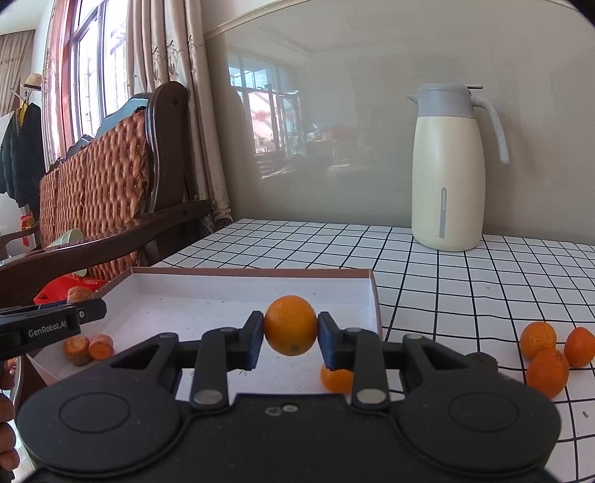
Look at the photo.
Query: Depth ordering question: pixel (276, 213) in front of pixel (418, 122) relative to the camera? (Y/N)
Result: N
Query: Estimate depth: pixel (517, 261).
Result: about 33.5 cm
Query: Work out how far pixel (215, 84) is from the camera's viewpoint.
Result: about 63.5 cm
